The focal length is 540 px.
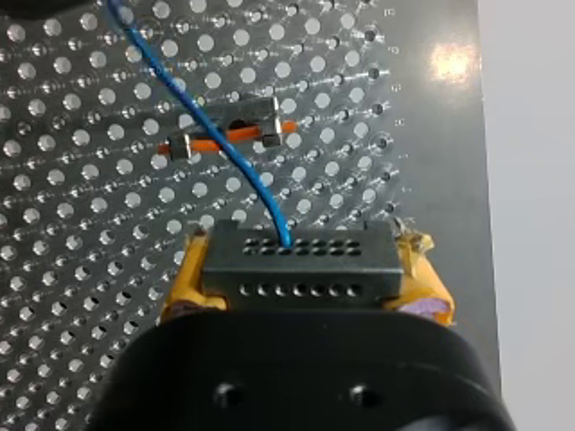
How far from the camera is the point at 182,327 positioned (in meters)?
0.086

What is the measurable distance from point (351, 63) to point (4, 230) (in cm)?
23.3

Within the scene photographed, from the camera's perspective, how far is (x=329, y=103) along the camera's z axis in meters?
0.341

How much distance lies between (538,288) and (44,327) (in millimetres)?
350

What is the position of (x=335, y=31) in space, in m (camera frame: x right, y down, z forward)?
(0.029, -0.112, 0.331)

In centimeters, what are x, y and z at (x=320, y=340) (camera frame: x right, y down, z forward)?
(0.5, 1.9, 8.3)

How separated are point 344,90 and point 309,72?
2.4cm

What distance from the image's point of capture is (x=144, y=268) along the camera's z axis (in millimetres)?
351

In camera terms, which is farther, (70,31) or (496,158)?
(496,158)

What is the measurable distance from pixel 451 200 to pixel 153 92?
0.664ft

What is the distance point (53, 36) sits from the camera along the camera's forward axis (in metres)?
0.307

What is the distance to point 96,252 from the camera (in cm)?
33.9

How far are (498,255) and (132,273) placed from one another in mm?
259

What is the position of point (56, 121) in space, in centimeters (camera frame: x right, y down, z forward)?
(-13.3, -5.4, 31.9)

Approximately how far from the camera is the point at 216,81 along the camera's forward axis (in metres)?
0.335

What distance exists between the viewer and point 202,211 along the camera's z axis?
35.6 centimetres

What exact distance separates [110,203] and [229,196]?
0.239ft

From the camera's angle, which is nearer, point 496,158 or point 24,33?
point 24,33

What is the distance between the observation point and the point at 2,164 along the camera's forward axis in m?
0.322

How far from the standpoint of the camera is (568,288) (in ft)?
1.341
